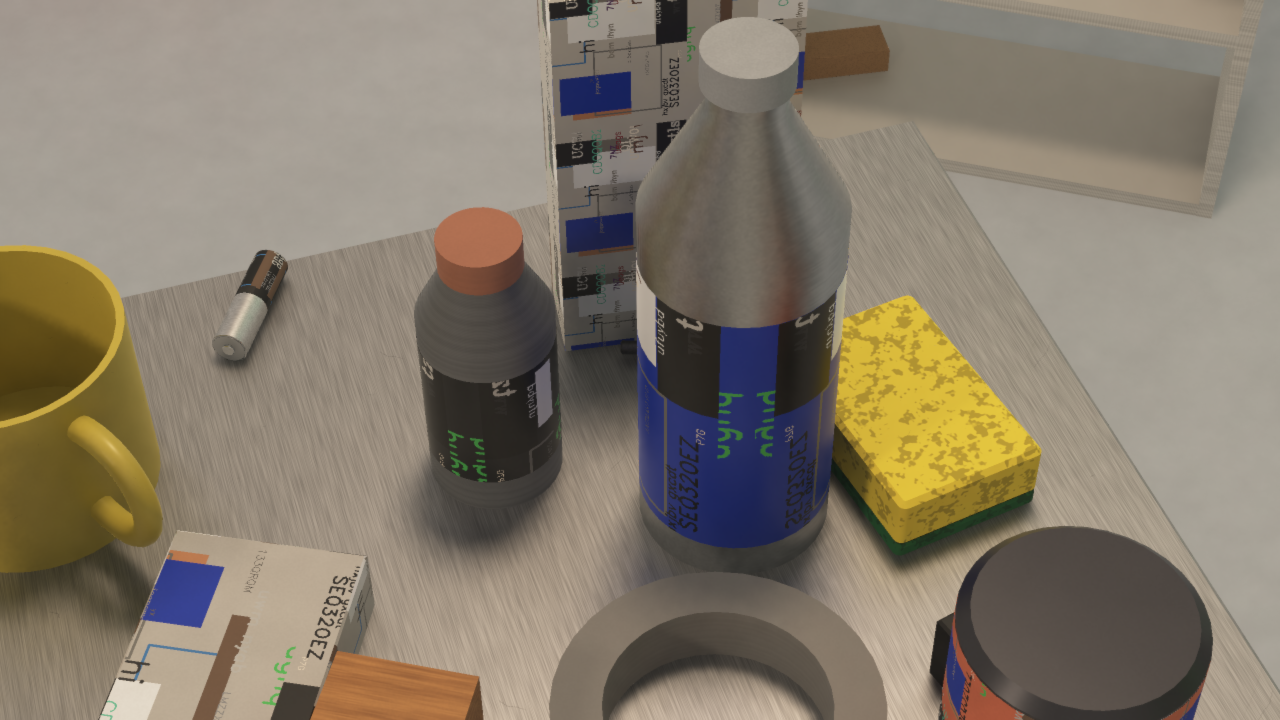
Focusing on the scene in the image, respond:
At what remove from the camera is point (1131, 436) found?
2.101 m

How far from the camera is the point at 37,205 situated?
2.344 meters

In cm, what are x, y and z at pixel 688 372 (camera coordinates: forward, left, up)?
(71.5, -1.6, -0.4)

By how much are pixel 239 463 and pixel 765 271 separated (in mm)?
247

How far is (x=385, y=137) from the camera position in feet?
7.928

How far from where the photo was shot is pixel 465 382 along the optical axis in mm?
758

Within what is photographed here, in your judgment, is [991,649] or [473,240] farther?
[473,240]

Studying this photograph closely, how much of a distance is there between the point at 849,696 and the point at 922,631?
0.059 metres

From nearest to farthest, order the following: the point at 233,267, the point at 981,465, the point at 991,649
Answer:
the point at 991,649 → the point at 981,465 → the point at 233,267

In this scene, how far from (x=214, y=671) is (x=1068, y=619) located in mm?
280

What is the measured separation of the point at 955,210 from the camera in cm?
91.7

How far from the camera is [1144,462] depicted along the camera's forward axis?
207.8 cm

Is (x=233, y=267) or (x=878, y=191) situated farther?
(x=233, y=267)

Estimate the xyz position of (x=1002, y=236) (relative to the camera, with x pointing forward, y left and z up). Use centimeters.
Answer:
(229.7, -38.0, 12.9)

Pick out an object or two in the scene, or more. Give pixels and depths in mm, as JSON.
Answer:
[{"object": "battery", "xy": [250, 305], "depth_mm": 862}]

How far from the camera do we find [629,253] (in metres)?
0.829

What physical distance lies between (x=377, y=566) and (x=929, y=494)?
19.9 cm

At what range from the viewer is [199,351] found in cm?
86.3
